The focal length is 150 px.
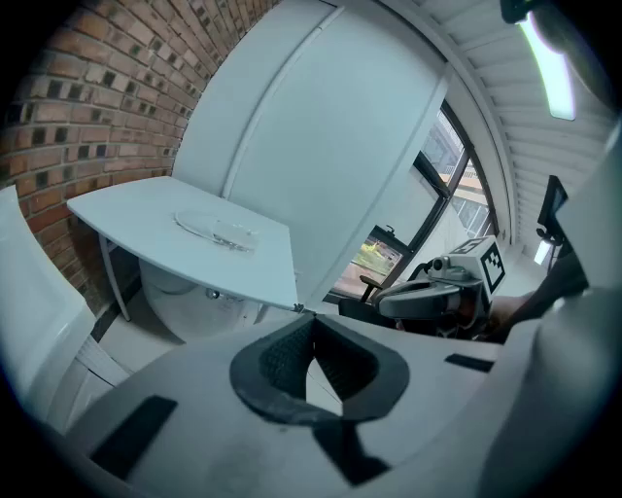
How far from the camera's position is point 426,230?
64.11 inches

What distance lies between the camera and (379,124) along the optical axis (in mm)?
755

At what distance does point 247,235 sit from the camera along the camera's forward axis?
1.781 ft

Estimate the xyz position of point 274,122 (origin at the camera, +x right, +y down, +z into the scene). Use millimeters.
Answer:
(-215, -712, 671)

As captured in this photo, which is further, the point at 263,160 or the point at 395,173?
the point at 395,173

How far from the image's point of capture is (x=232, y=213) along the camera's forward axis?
2.158ft

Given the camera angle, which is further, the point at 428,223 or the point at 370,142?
the point at 428,223

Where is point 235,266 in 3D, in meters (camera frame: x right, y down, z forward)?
(-0.213, 0.052, 0.379)

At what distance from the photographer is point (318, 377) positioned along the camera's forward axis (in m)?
1.005

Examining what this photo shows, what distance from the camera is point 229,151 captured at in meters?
0.693

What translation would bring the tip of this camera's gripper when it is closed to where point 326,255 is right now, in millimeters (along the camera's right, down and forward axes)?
(99, 9, 1034)

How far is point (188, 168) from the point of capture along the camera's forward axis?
2.219 ft

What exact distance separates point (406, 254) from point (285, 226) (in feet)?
5.473

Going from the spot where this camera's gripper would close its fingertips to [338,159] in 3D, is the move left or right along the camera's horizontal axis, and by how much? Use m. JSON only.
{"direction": "right", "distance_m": 0.157}

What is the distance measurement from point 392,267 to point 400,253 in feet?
1.225

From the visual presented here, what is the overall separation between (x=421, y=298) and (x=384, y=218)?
1.601m

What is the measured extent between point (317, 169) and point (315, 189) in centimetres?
12.2

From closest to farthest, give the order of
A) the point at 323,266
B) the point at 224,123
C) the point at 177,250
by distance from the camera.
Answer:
the point at 177,250 → the point at 224,123 → the point at 323,266

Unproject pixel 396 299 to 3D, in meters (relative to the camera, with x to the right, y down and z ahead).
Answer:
(0.097, 0.060, 0.152)

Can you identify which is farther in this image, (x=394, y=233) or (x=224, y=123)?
(x=394, y=233)

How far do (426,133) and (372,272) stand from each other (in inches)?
68.56

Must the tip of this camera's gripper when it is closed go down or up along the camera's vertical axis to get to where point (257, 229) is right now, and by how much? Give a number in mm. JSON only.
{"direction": "up", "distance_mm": 138}

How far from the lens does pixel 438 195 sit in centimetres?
150.0

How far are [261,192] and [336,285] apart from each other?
1566 mm

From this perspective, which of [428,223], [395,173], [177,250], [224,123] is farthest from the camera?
[428,223]

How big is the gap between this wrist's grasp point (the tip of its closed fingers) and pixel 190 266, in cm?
34.5

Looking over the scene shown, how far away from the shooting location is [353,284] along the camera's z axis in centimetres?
205.8
